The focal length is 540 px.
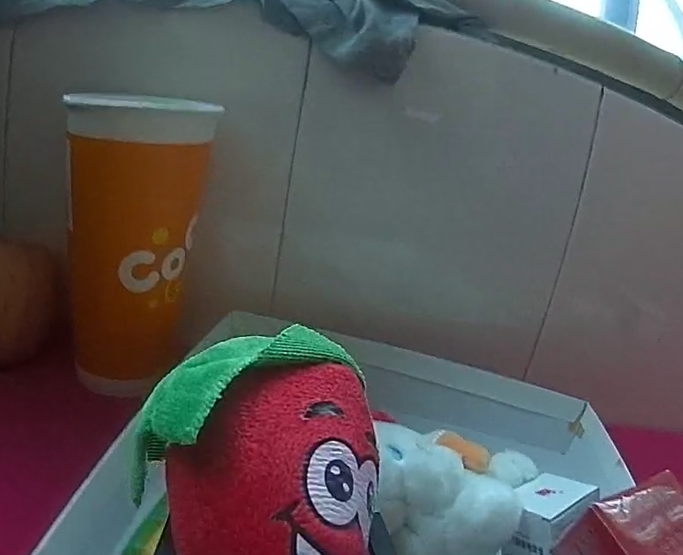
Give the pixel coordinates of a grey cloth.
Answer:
[352,18]

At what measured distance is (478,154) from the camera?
36.6 cm

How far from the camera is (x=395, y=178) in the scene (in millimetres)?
374

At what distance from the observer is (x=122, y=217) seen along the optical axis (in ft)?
0.898

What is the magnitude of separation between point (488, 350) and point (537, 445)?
0.097m

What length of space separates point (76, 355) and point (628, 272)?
40.7 centimetres

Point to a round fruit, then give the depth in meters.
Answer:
[1,302], 0.287 meters

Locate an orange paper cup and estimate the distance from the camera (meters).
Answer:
(136, 250), 0.284 meters

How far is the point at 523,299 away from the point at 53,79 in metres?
0.397

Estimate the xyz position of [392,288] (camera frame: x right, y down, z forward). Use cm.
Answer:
(3.8, 0.8, 39.6)

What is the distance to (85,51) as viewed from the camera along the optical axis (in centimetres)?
35.1

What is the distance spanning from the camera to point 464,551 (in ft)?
0.637

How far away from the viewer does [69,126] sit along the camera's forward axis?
261 mm

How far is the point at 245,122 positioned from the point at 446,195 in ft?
0.488

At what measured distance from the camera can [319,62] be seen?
0.354m

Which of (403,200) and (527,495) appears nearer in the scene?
(527,495)

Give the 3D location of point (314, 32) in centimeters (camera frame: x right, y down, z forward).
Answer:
(-1.4, -16.8, 34.1)

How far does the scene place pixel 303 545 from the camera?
0.269ft

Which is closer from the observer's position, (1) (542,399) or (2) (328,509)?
(2) (328,509)

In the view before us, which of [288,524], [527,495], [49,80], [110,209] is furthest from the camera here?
[49,80]
